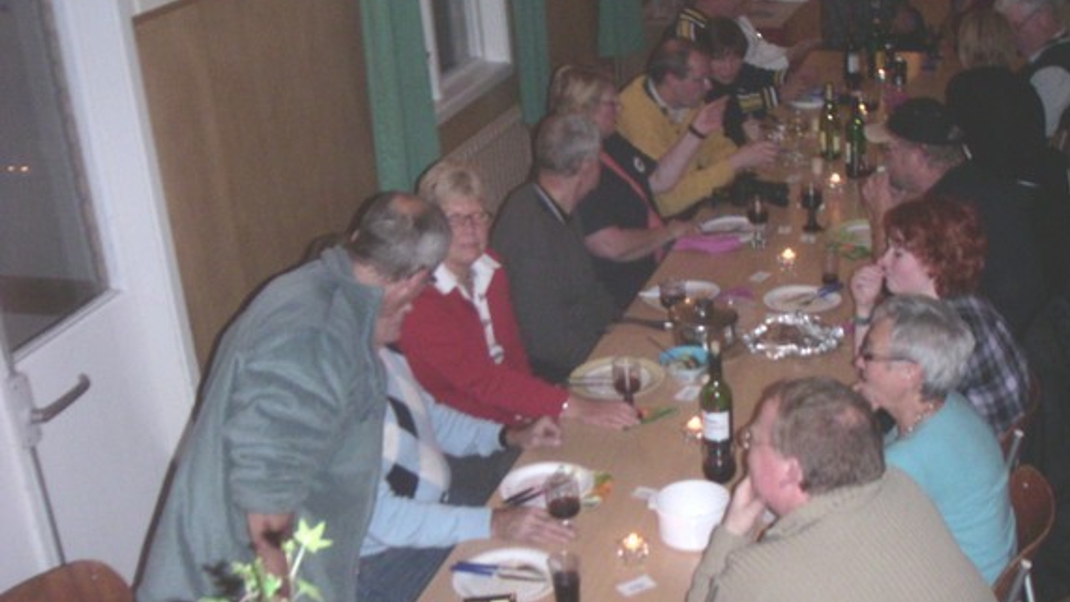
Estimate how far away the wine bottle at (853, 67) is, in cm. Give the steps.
Opposite edges: (854, 43), (853, 92)
Real span ≈ 20.6 cm
Span in the image = sqrt((854 - 853)^2 + (92 - 43)^2) = 49 px
Focal length ≈ 1440 px
Distance = focal length * real span / span in the image = 1440 * 20.6 / 49 = 605.4 cm
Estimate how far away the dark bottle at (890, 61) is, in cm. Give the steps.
Opposite edges: (890, 39), (889, 81)
Real span ≈ 19.9 cm
Span in the image = sqrt((890 - 889)^2 + (81 - 39)^2) = 42 px
Distance = focal length * real span / span in the image = 1440 * 19.9 / 42 = 682.3 cm
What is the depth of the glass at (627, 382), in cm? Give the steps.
Opposite edges: (625, 357), (627, 405)
Real span ≈ 11.7 cm
Span in the image = sqrt((627 - 625)^2 + (405 - 357)^2) = 48 px
Distance = focal length * real span / span in the image = 1440 * 11.7 / 48 = 351.0 cm
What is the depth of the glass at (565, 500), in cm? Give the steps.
Opposite edges: (563, 471), (563, 523)
Real span ≈ 10.3 cm
Span in the image = 523 - 471 = 52 px
Distance = focal length * real span / span in the image = 1440 * 10.3 / 52 = 285.2 cm
